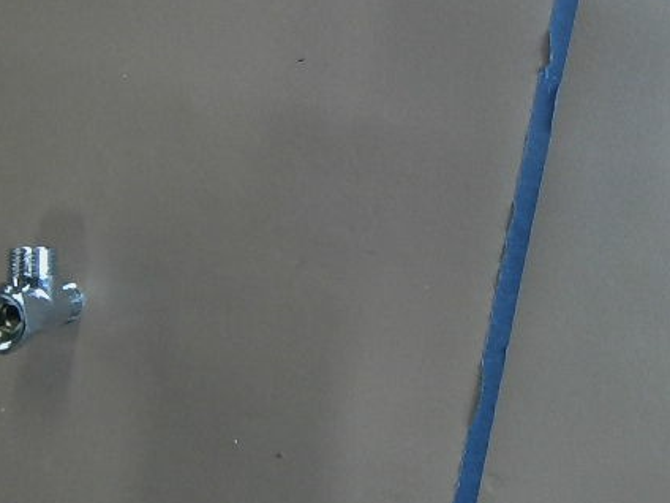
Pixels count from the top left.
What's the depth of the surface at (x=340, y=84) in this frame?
32.4 cm
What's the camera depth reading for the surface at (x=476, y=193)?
32.2 cm
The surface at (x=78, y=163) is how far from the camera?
33.6 cm
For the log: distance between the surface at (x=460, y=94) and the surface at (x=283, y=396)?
15.7 cm
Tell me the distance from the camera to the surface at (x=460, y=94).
32.0 cm
